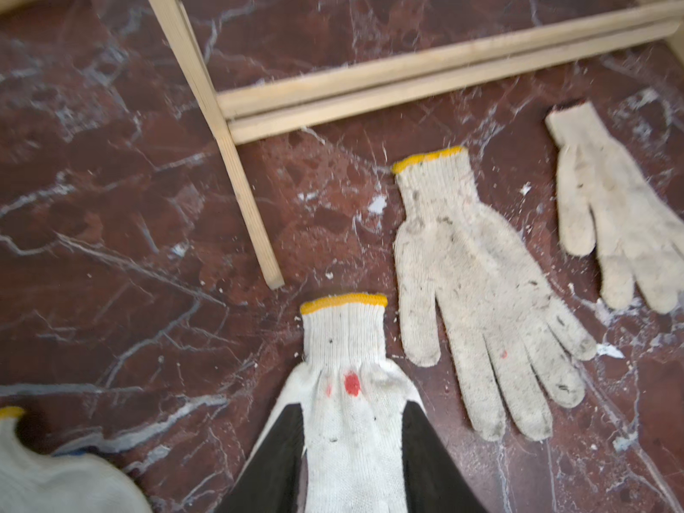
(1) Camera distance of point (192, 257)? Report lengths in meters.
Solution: approx. 0.237m
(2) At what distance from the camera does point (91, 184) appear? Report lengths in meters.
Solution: approx. 0.244m
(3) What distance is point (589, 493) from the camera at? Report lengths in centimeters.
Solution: approx. 21.9cm
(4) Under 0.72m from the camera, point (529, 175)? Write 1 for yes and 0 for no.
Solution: 1
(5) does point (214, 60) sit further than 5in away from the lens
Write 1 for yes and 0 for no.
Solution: 1
